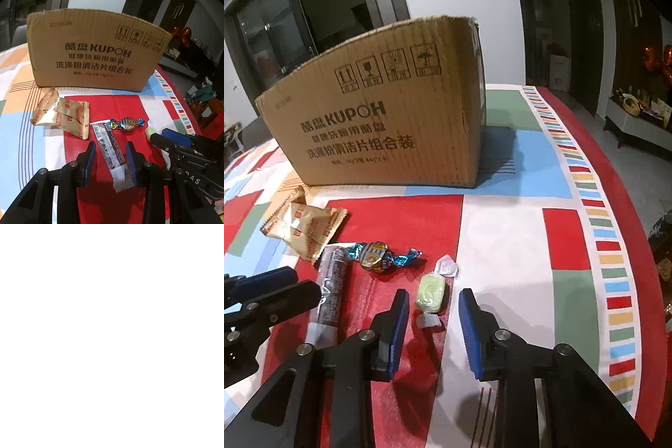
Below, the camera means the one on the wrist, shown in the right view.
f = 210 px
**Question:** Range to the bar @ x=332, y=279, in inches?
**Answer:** It's about 5.5 inches away.

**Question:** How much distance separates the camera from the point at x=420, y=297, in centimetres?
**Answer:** About 13.2 centimetres from the camera.

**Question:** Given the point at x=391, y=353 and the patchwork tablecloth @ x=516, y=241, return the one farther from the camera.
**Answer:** Looks like the patchwork tablecloth @ x=516, y=241.

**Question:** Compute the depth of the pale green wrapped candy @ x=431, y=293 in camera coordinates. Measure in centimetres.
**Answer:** 13.3 centimetres.

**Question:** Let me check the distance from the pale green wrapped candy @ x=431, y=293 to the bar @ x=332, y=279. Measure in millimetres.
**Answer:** Looks like 77 millimetres.

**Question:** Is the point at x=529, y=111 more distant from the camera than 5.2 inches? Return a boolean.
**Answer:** true

